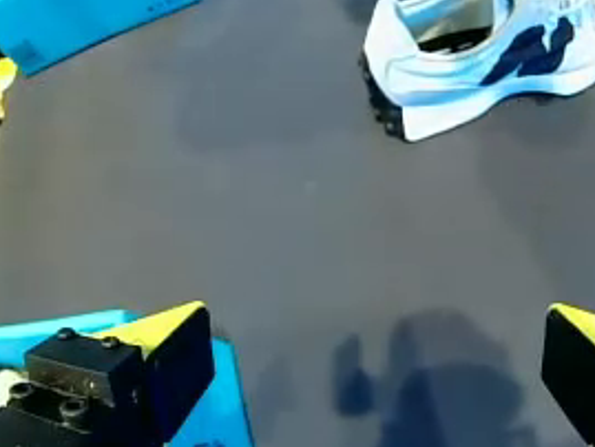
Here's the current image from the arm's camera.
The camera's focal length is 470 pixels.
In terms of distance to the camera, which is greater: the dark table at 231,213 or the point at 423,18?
the dark table at 231,213

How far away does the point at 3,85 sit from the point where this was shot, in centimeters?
169.2 centimeters.

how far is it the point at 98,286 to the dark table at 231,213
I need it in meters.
0.158 meters

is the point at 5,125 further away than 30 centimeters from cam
yes

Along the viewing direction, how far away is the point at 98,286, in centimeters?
The camera is 43.3 centimeters from the point at 98,286.

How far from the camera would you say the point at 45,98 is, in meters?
It's roughly 0.561 meters from the lens.

